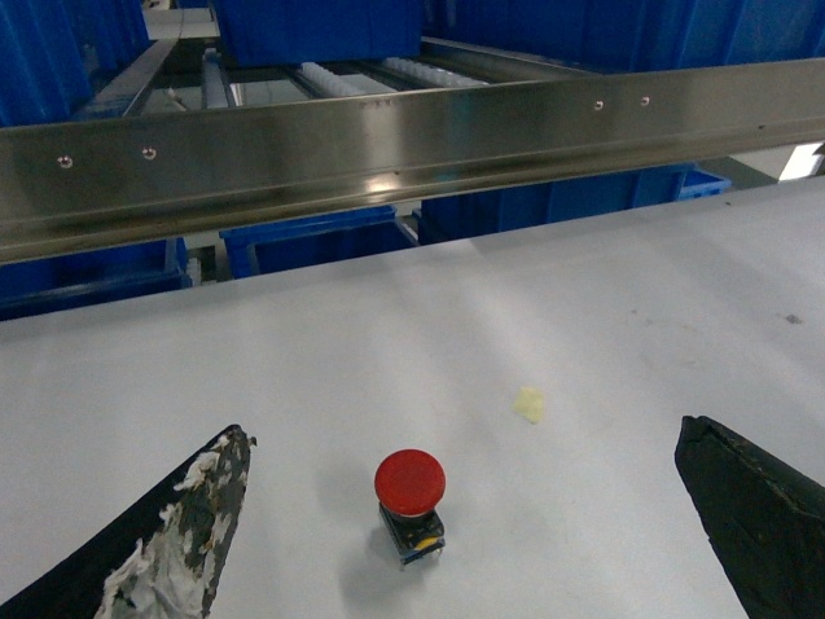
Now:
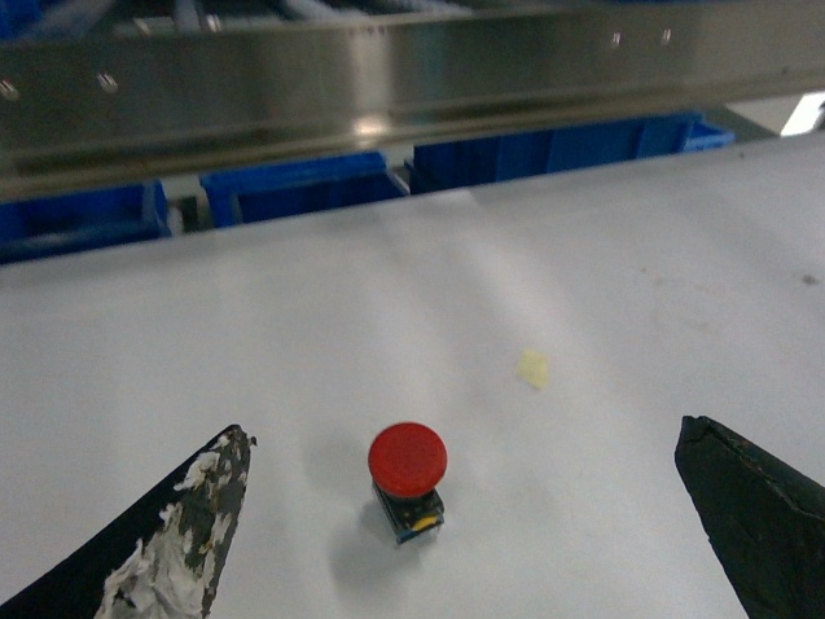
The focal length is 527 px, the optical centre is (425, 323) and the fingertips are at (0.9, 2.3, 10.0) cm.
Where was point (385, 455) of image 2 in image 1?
[390, 478]
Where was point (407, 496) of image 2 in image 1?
[409, 516]
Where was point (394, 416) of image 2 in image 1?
[398, 445]
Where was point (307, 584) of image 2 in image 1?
[319, 602]
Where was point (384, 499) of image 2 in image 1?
[388, 520]
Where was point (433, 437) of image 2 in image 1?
[433, 462]
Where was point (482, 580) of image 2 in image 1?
[481, 600]
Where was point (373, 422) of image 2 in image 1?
[380, 452]
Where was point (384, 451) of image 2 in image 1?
[388, 474]
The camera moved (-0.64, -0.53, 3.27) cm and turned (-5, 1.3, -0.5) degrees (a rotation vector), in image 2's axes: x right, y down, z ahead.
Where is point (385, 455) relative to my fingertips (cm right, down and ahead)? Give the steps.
Match in image 1: (390, 478)
Lens distortion: small
Without the rotation = (390, 478) rotated by (5, -1.3, 0.5) degrees = (378, 429)
Disparity in y = 429 − 455 = -26 px
Pixels from centre = 429 − 323 = 106 px
Depth = (focal length × move down − pixels from centre × move ahead) ÷ disparity = (527 × (-0.53) − 106 × 3.27) ÷ (-26) = (-279.31 − 346.62) ÷ (-26) = -625.93 ÷ (-26) = 24.1 cm
Right of the camera = (x − centre x) × depth ÷ focal length = (385 − 425) × 24.1 ÷ 527 = -1.8 cm
Down from the camera = (y − centre y) × depth ÷ focal length = (455 − 323) × 24.1 ÷ 527 = 6.0 cm
From the fingertips = (right, down, depth) − fingertips = (-1.8, 6.0, 24.1) − (0.9, 2.3, 10.0) = (-2.7, 3.7, 14.1) cm
Would closing now pinch that exact spot? no
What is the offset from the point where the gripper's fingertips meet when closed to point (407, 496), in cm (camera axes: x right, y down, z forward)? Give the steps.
Match in image 1: (409, 516)
Lens distortion: small
Without the rotation = (409, 516) rotated by (5, -1.3, 0.5) degrees = (396, 465)
Disparity in y = 465 − 496 = -31 px
Pixels from centre = 465 − 323 = 142 px
Depth = (focal length × move down − pixels from centre × move ahead) ÷ disparity = (527 × (-0.53) − 142 × 3.27) ÷ (-31) = (-279.31 − 464.34) ÷ (-31) = -743.65 ÷ (-31) = 24.0 cm
Right of the camera = (x − centre x) × depth ÷ focal length = (407 − 425) × 24.0 ÷ 527 = -0.8 cm
Down from the camera = (y − centre y) × depth ÷ focal length = (496 − 323) × 24.0 ÷ 527 = 7.9 cm
From the fingertips = (right, down, depth) − fingertips = (-0.8, 7.9, 24.0) − (0.9, 2.3, 10.0) = (-1.7, 5.6, 14.0) cm
Would closing now pinch that exact spot? no
